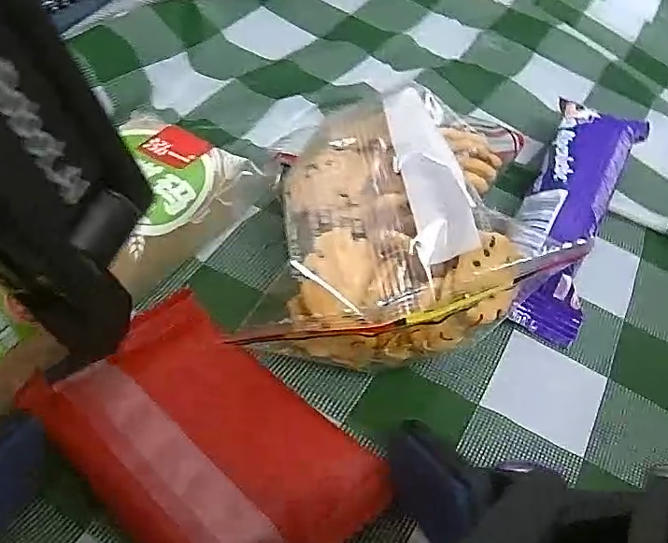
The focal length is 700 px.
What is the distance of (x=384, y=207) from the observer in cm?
16.6

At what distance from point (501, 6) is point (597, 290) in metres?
0.182

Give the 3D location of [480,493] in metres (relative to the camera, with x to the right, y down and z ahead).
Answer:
(0.023, 0.033, 0.099)

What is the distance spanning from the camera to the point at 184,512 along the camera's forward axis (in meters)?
0.120

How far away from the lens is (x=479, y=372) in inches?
7.48

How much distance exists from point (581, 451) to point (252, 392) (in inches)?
3.66

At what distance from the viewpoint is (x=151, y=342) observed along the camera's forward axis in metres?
0.150

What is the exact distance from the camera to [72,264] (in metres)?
0.093

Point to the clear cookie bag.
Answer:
(398, 236)

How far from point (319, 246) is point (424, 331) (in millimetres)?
32

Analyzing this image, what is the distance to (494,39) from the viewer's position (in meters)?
0.319

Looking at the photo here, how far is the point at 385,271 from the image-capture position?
0.159 m

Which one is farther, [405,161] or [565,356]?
[565,356]

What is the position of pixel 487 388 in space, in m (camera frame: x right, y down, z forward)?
(0.042, 0.032, 0.186)

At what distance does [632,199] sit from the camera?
9.97 inches

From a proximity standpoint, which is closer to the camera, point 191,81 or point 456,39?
point 191,81

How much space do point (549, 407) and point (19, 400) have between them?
0.449 ft

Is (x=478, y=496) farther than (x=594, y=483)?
No
